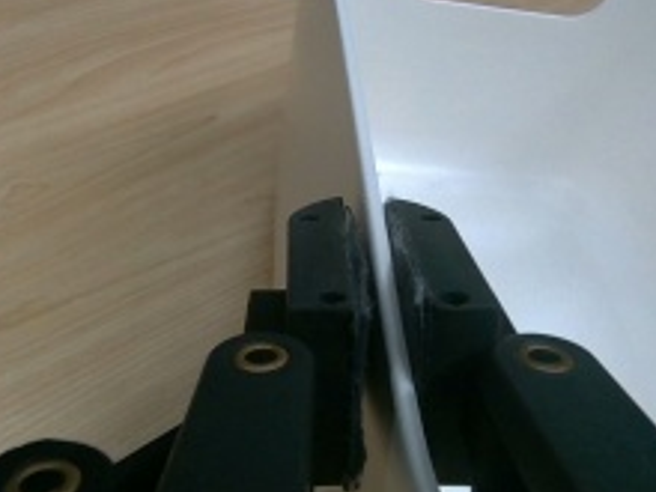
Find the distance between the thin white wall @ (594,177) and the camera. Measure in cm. Depth: 31.6 cm.
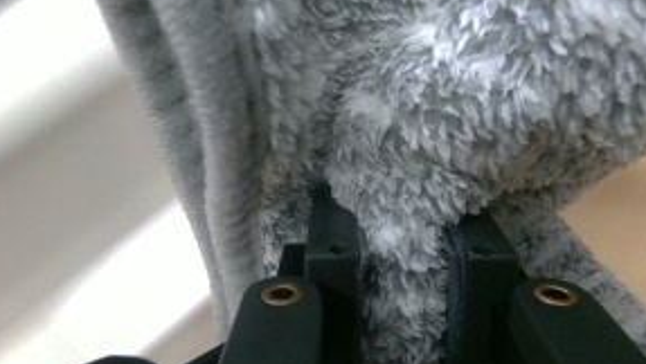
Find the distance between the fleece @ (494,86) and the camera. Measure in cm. Depth: 7.6 cm.
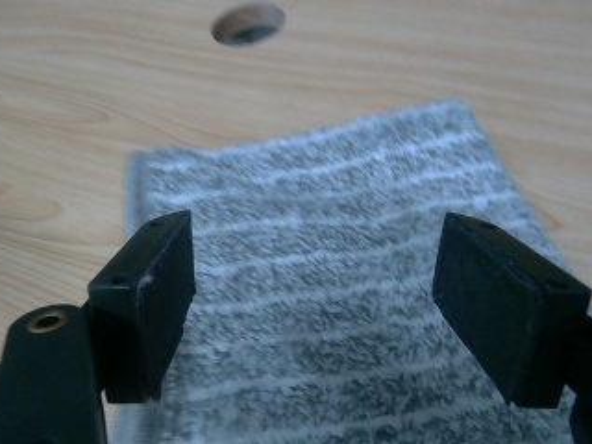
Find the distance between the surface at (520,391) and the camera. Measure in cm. Depth: 7.3 cm.
